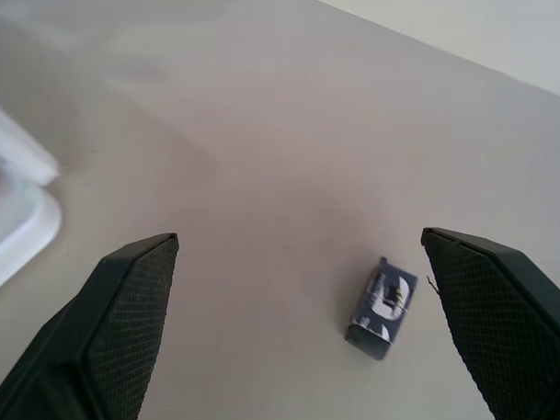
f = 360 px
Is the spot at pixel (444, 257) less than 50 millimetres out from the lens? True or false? false
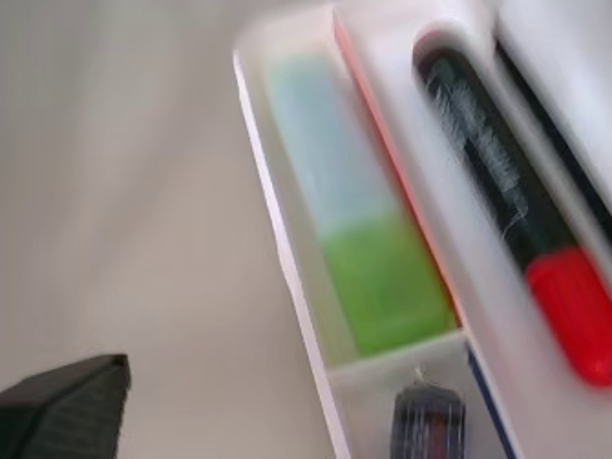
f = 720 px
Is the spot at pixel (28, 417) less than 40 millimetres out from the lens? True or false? false
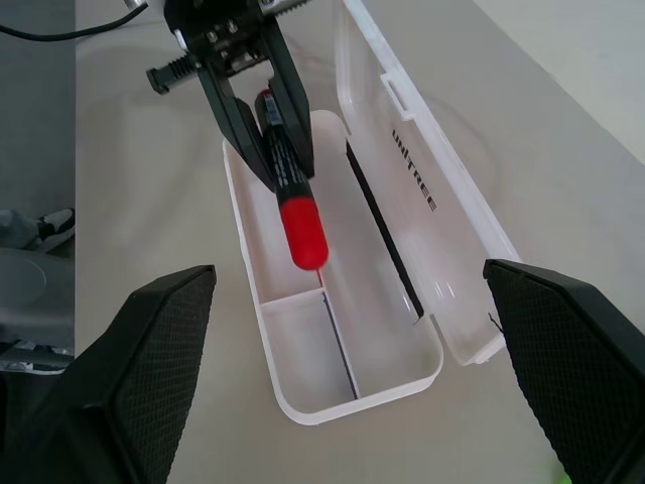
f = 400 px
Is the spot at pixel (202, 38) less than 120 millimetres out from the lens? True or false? false
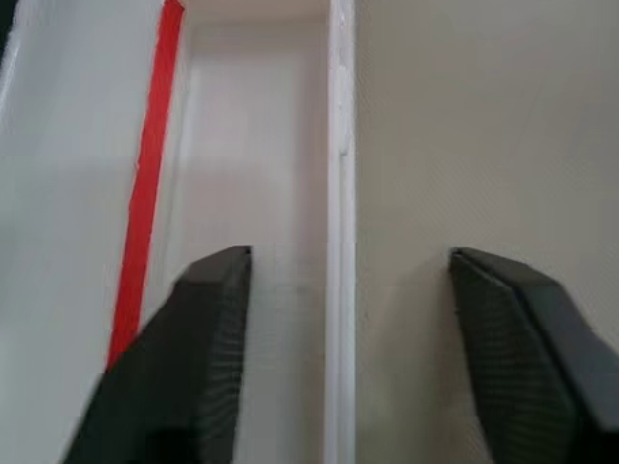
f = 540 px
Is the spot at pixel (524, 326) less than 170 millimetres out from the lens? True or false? true
